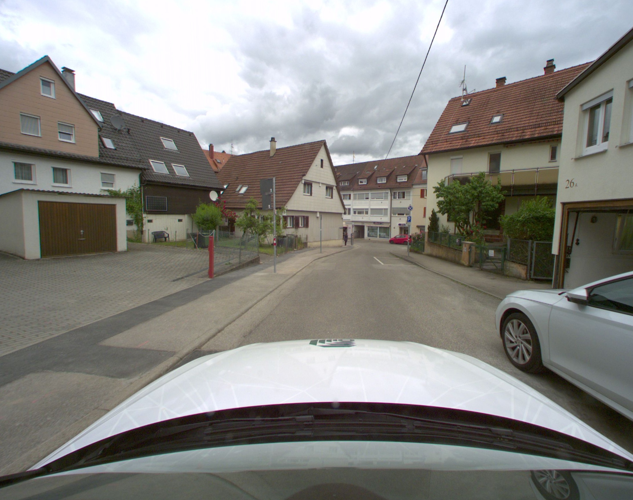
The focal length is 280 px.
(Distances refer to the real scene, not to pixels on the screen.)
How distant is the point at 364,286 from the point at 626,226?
7.64 meters

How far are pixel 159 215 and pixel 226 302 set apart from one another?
19036mm

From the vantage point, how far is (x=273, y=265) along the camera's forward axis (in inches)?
516

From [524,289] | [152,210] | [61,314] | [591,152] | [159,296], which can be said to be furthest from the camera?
[152,210]

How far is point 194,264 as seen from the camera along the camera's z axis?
36.7 feet

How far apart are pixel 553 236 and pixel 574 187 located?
1.63 meters

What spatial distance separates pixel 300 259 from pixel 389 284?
27.0ft

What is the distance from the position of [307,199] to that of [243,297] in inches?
757

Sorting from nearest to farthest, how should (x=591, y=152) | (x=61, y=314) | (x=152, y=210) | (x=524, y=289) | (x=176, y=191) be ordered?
(x=524, y=289), (x=61, y=314), (x=591, y=152), (x=152, y=210), (x=176, y=191)

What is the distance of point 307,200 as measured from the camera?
24926 mm

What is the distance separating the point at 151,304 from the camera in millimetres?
5749

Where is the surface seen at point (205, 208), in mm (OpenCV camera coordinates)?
(-8371, -3097, 21088)

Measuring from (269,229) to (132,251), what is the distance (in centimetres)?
822

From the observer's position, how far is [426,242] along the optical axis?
20.3 m

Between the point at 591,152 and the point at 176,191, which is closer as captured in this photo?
the point at 591,152

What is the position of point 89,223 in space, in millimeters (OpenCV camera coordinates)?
(-9460, -1123, 11937)

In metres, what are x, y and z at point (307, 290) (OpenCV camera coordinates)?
(-0.23, 1.10, 7.69)

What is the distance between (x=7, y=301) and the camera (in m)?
6.01

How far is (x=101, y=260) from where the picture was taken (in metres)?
11.1

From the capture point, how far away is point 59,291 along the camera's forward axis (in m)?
6.85

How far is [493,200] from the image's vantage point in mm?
14556

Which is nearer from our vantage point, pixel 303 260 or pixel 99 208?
pixel 99 208

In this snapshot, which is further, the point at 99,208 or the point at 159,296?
the point at 99,208
